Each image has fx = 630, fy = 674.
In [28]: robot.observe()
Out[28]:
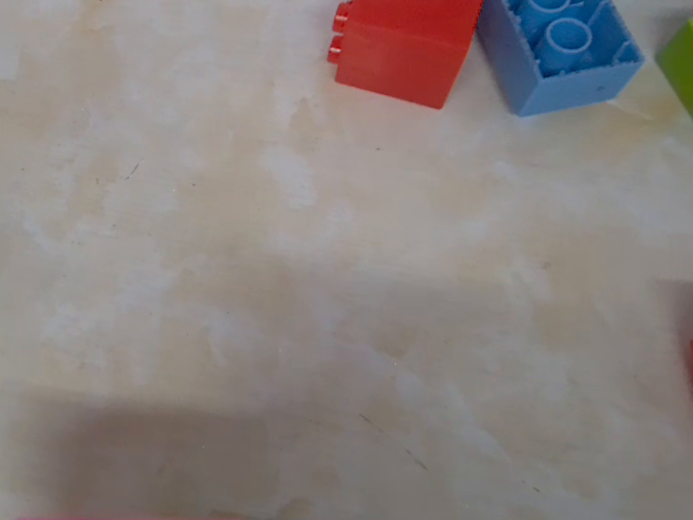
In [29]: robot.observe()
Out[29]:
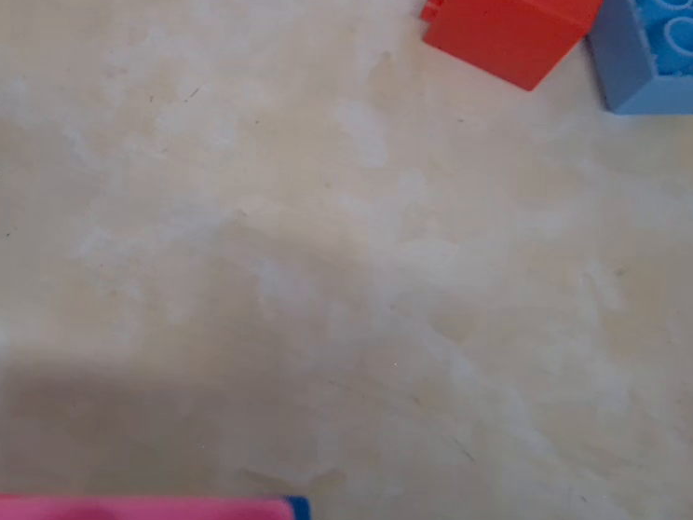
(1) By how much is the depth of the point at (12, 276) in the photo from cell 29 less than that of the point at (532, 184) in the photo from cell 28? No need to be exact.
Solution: 7 cm
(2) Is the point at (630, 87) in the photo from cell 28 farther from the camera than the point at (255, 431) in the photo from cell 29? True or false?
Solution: true
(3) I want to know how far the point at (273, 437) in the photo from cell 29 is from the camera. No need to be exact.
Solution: 18 cm
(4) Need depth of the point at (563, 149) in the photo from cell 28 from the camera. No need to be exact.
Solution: 25 cm
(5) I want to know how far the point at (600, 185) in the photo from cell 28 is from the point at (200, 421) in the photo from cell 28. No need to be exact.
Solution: 15 cm
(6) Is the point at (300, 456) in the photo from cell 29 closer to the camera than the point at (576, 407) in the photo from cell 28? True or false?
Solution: true
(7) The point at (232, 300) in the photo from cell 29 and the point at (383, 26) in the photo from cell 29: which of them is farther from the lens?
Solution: the point at (383, 26) in the photo from cell 29
